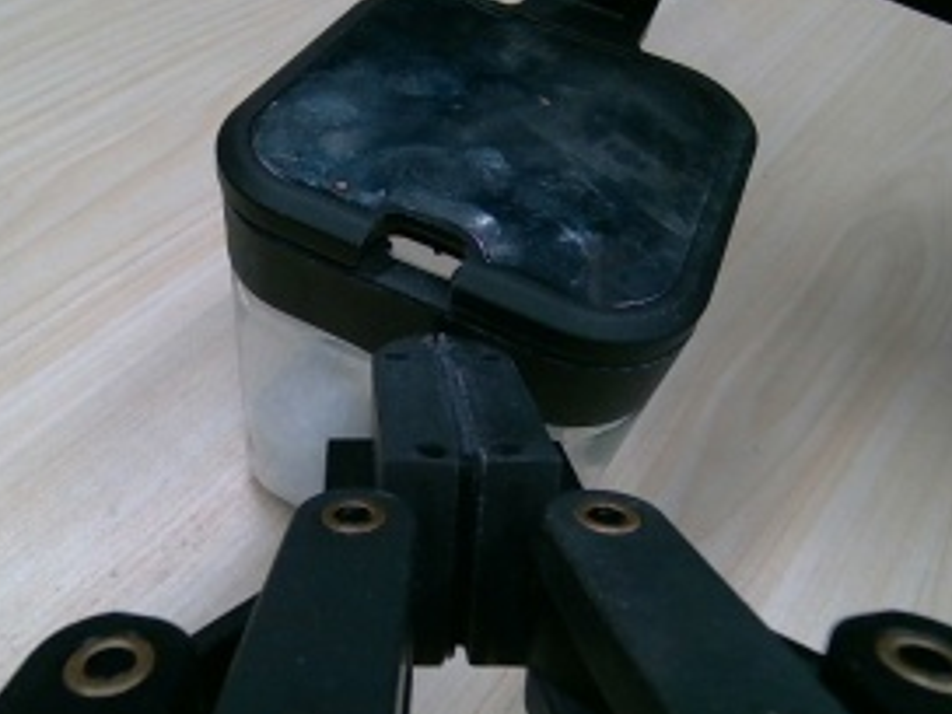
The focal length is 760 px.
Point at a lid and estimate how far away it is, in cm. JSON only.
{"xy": [470, 131], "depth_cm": 11.7}
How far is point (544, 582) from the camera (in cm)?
7.6
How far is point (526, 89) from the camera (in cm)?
12.6
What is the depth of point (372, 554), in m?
0.07
